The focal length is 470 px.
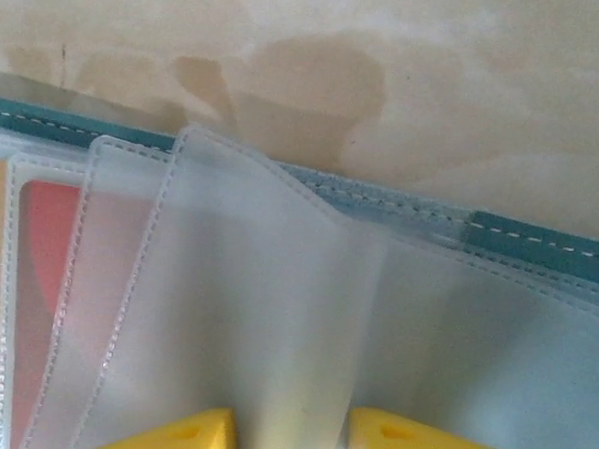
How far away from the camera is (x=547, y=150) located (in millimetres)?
83

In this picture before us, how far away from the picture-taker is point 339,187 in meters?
0.087

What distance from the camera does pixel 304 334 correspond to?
81 millimetres

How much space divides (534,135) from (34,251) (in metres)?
0.095

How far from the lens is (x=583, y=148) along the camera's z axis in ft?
0.271

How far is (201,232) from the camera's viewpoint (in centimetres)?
8.5

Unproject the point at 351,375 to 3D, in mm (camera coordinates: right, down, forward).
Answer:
(9, 27, 84)

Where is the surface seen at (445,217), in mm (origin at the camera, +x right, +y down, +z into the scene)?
(26, -1, 84)

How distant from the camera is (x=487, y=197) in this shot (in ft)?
0.281

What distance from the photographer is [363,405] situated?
8.6cm

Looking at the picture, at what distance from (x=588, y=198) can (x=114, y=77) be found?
3.58 inches

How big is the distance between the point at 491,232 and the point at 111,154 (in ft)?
0.228

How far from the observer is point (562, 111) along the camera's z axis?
8.2cm

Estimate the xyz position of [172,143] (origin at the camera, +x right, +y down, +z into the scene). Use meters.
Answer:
(-0.024, -0.015, 0.088)

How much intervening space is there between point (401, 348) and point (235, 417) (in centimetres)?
3.3

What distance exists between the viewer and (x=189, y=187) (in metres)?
0.085

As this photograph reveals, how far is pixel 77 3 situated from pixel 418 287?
8.5 cm

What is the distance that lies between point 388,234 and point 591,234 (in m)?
0.036
